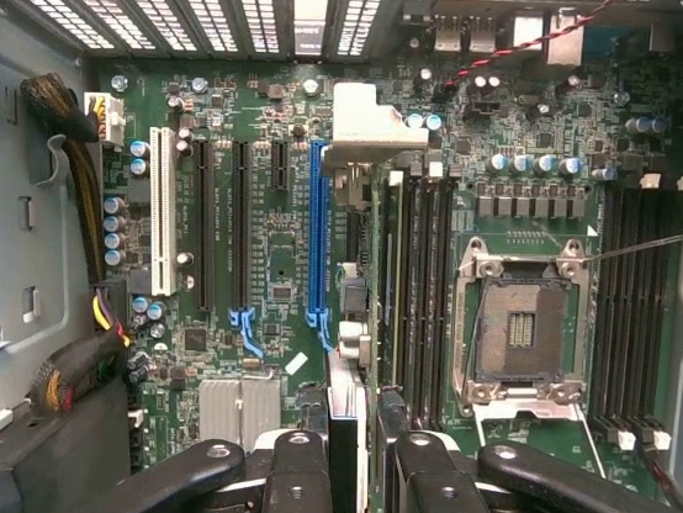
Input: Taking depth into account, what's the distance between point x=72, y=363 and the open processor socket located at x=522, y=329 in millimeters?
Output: Roughly 229 millimetres.
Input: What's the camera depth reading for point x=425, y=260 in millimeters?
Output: Roughly 268 millimetres.
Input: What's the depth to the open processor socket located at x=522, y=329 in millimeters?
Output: Roughly 277 millimetres.
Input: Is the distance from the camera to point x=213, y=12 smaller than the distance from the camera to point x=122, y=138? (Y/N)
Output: Y.
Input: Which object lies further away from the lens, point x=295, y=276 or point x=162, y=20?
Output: Point x=295, y=276.
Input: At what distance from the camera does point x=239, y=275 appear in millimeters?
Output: Roughly 260 millimetres.
